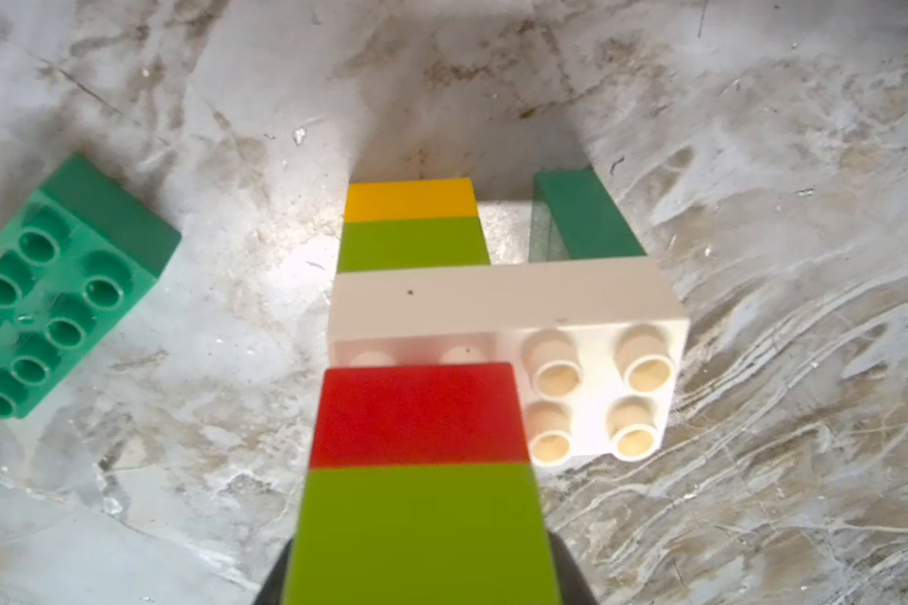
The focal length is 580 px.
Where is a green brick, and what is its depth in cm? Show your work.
Location: (411, 540)
Endpoints: (294, 545), (546, 537)
Apparent size = sqrt((546 - 294)^2 + (545 - 537)^2) = 252 px
True size: about 3.4 cm
Distance from the camera = focal length * true size / apparent size = 580 * 3.4 / 252 = 7.8 cm
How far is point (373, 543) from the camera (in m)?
0.08
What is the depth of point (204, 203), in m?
0.15
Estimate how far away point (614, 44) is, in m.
0.14
